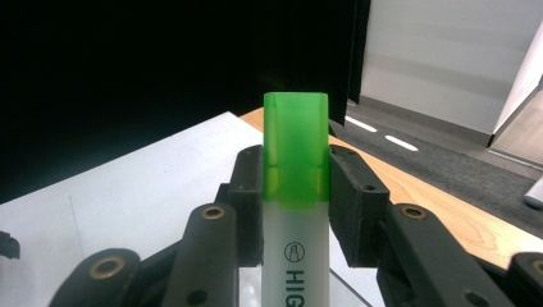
[request] Give the depth of pixel (509, 221) relative to the camera.
a: 1050 mm b: 605 mm
[reply] a
[request] Which one is less deep in the scene, pixel (149, 87) or pixel (496, 191)?
a: pixel (496, 191) b: pixel (149, 87)
[reply] b
[request] Is pixel (76, 178) or is pixel (197, 78) the farther one from the camera?
a: pixel (76, 178) b: pixel (197, 78)
[reply] b
[request] Where along the depth axis is pixel (307, 49), counting from the camera?
a: 2174 mm b: 1305 mm c: 6036 mm d: 3622 mm
[reply] b
[request] Tell me if pixel (117, 206) is nearer to the camera than 500 mm.
a: No b: Yes
[reply] b
[request] Distance of pixel (509, 221) relative to pixel (496, 191)?
a: 286 mm b: 169 mm c: 100 mm d: 486 mm
[reply] b
[request] Based on this photo, what's the distance between pixel (307, 49) and pixel (197, 78)?
a: 296 mm b: 546 mm
[reply] b
